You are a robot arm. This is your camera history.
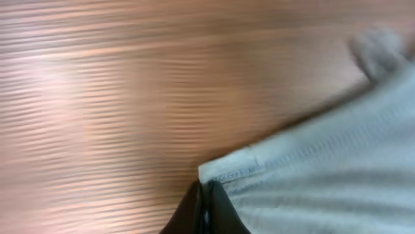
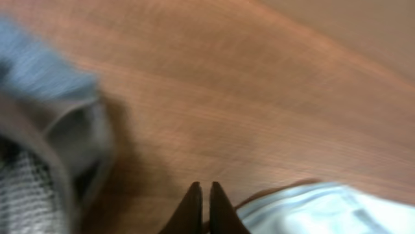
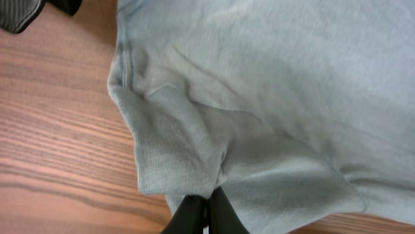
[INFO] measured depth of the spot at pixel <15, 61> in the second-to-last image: 11.2 cm
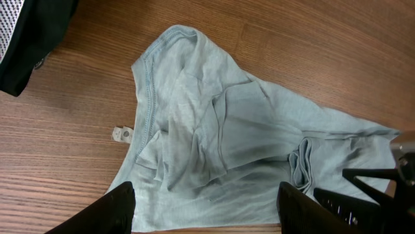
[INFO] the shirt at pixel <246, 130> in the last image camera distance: 28.5 cm
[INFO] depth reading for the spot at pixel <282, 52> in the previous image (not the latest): 23.3 cm
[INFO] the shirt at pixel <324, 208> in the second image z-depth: 16.9 cm
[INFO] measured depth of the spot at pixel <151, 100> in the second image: 13.8 cm
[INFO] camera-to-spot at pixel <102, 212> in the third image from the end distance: 11.2 cm
